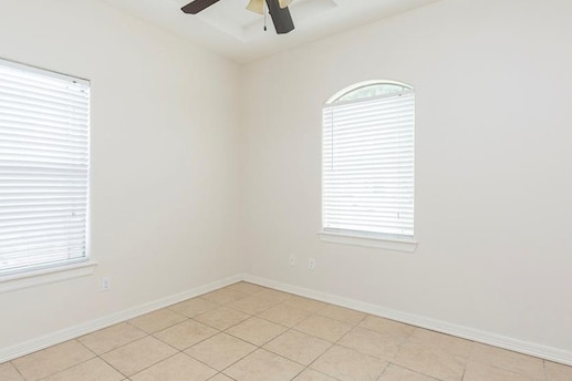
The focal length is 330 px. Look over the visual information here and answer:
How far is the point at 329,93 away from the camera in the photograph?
3646mm

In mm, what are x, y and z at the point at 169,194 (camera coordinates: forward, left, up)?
(3516, 1286, -43)

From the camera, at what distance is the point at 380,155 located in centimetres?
338

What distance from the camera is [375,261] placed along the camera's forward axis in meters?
3.36

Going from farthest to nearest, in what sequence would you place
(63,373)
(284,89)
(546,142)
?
1. (284,89)
2. (546,142)
3. (63,373)

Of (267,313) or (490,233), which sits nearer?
(490,233)

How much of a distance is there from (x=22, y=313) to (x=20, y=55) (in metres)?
1.98

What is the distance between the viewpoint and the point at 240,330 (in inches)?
115

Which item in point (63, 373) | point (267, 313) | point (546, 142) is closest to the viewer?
point (63, 373)

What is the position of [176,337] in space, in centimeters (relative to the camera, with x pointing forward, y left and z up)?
(275, 95, -126)

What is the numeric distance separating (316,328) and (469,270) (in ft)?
4.59

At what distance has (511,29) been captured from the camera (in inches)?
106

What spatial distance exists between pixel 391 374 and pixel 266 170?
104 inches

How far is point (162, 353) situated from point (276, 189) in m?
2.24

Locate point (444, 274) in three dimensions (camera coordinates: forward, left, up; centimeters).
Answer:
(300, -139, -74)

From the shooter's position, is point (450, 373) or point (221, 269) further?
point (221, 269)

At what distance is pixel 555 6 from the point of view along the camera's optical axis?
8.36 feet

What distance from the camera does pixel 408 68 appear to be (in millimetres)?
3149

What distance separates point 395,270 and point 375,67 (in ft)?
6.61

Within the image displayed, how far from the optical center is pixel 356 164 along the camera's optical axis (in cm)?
353

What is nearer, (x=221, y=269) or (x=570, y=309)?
(x=570, y=309)

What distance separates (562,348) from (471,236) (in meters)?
0.95

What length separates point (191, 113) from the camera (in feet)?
12.3
